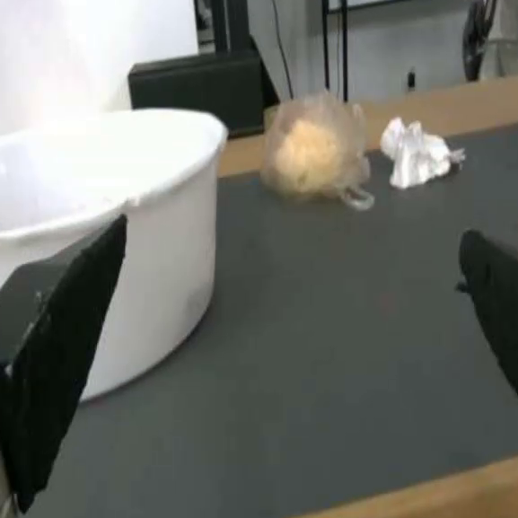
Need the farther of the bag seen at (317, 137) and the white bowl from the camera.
bag
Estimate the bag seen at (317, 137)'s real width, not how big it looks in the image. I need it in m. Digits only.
0.103
